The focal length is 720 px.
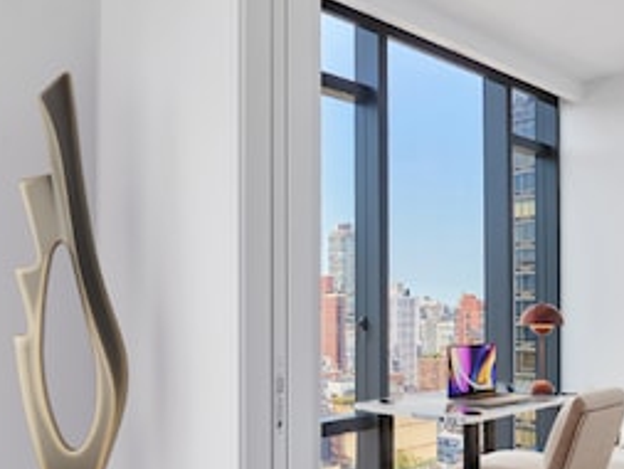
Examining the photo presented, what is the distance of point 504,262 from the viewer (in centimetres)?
500

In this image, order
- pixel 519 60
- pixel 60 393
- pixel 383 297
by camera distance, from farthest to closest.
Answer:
pixel 519 60 → pixel 383 297 → pixel 60 393

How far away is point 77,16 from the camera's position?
6.83 ft

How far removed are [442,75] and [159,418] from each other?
328cm

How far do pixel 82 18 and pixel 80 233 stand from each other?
748mm

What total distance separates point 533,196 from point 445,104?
49.6 inches

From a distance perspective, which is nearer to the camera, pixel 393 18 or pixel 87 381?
pixel 87 381

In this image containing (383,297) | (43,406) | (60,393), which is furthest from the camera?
(383,297)

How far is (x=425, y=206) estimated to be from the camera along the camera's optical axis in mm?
4317

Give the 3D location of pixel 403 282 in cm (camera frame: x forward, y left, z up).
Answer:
(409, -50, -28)

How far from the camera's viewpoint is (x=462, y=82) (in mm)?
4709

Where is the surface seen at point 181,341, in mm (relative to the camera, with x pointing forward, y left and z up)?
(1770, 328, -270)

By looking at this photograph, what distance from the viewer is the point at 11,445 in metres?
1.83

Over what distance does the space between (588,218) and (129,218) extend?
4.20 metres

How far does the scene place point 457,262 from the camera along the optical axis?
4.60 m

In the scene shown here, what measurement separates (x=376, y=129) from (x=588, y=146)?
223cm

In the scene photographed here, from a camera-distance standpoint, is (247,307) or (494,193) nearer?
(247,307)

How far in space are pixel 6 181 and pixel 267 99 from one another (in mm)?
748

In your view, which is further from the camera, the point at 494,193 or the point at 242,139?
the point at 494,193

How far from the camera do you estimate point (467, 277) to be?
468cm

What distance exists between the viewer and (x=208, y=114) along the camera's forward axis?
1735mm

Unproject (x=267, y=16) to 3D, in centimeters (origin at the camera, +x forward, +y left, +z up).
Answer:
(173, 11, 50)

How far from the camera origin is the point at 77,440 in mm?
1943
